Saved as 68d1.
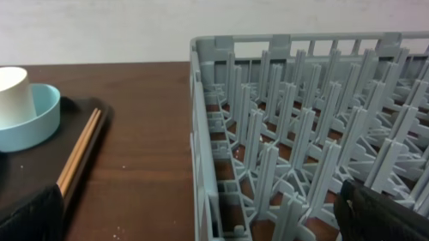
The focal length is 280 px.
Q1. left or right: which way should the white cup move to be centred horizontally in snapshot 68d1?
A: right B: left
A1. A

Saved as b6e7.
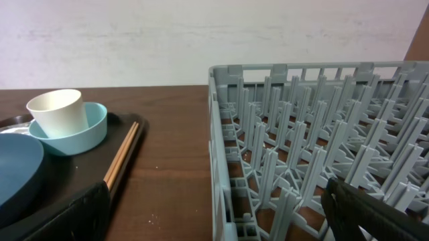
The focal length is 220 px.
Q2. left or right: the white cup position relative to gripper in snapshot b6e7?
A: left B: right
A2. A

